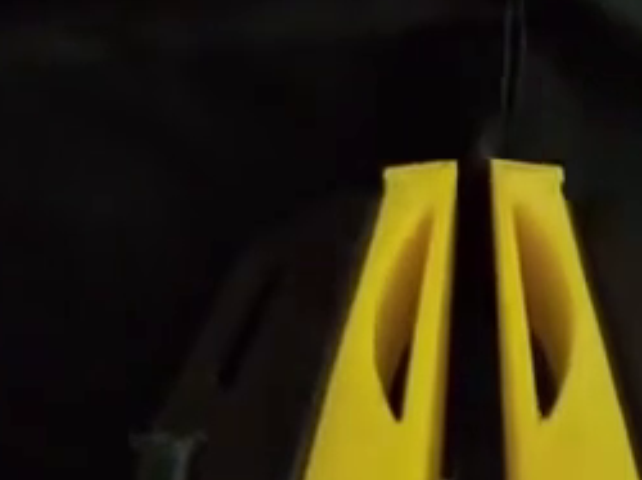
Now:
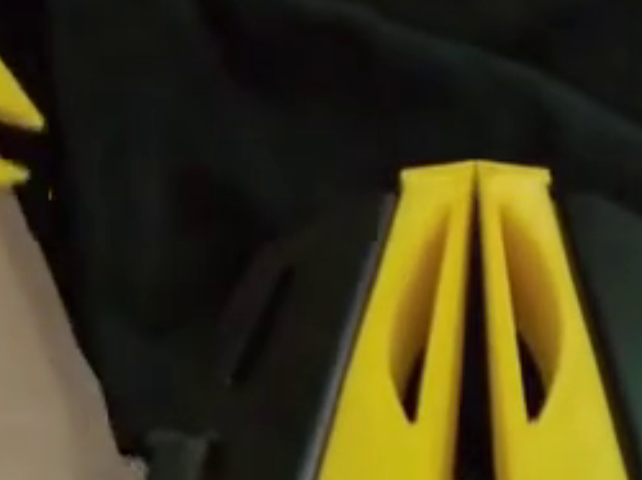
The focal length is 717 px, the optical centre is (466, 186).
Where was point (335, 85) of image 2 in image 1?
out of view
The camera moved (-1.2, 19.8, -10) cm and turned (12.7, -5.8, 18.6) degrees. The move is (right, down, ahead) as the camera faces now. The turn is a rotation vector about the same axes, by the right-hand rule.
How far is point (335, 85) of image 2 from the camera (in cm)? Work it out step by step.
Match in image 1: out of view, so can't triangulate
Depth by eye ≈ 23.5 cm
